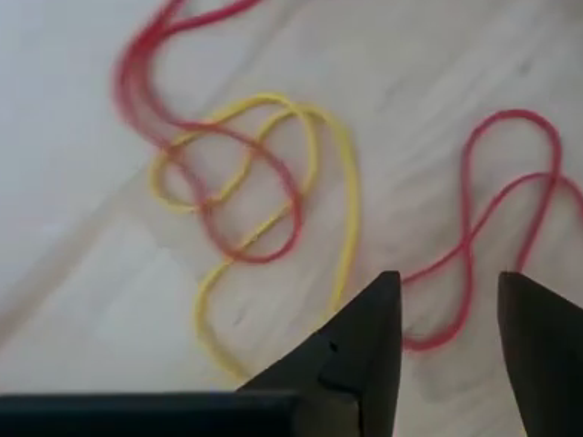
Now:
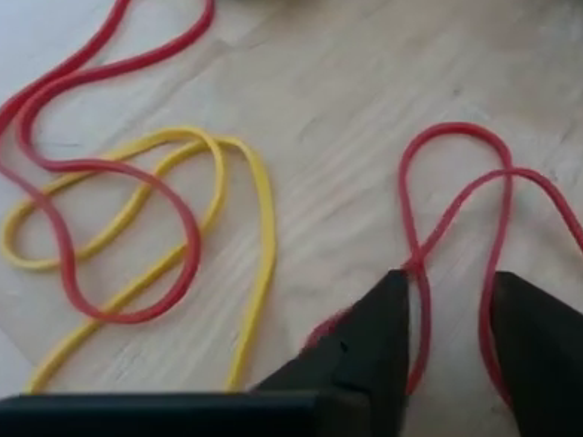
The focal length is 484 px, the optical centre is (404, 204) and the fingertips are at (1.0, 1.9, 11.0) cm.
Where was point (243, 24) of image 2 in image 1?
out of view
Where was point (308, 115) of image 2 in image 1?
[385, 81]
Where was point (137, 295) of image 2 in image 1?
[258, 239]
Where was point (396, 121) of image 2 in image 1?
[467, 93]
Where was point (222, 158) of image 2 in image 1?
[309, 126]
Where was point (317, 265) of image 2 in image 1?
[393, 226]
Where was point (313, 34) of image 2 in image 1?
out of view
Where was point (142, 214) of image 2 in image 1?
[253, 171]
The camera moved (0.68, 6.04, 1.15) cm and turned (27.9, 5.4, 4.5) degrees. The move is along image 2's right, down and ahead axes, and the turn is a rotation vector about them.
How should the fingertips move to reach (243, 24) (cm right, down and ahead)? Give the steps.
In image 1: out of view, so can't triangulate
Estimated depth ≈ 14.5 cm
Right of the camera = (x - centre x) * depth / focal length = (243 - 404) * 14.5 / 484 = -4.8 cm
Down from the camera = (y - centre y) * depth / focal length = (24 - 204) * 14.5 / 484 = -5.4 cm
From the fingertips = (right, down, depth) - fingertips = (-4.8, -5.4, 14.5) - (1.0, 1.9, 11.0) = (-5.8, -7.3, 3.5) cm
Between the fingers? no
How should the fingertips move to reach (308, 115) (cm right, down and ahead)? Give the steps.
In image 1: (385, 81)
Lens distortion: small
Without the rotation = (385, 81) rotated by (-27.9, -5.4, -4.5) degrees = (338, 325)
Disparity in y = 325 - 115 = 210 px
Pixels from centre = 325 - 204 = 121 px
Depth = (focal length * move down - pixels from centre * move ahead) / disparity = (484 * 6.04 - 121 * 1.15) / 210 = (2923.36 - 139.15) / 210 = 2784.21 / 210 = 13.3 cm
Right of the camera = (x - centre x) * depth / focal length = (308 - 404) * 13.3 / 484 = -2.6 cm
Down from the camera = (y - centre y) * depth / focal length = (115 - 204) * 13.3 / 484 = -2.4 cm
From the fingertips = (right, down, depth) - fingertips = (-2.6, -2.4, 13.3) - (1.0, 1.9, 11.0) = (-3.6, -4.3, 2.3) cm
Between the fingers? no
